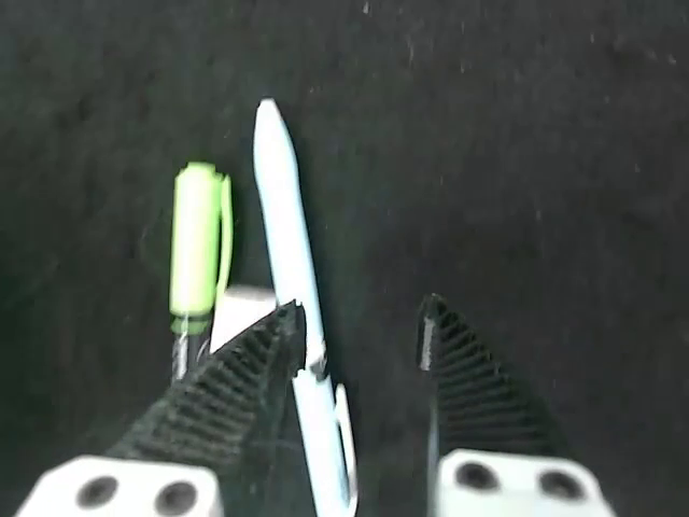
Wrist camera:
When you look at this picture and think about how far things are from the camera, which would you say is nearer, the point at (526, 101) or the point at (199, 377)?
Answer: The point at (199, 377) is closer.
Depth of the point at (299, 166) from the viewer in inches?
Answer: Its depth is about 5.7 inches.
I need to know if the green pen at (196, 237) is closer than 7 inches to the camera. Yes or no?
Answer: yes
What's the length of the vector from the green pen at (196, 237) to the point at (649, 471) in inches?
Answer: I'd say 6.7 inches.
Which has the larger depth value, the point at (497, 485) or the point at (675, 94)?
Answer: The point at (675, 94) lies farther out.
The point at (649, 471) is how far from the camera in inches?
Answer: Looks like 6.6 inches.
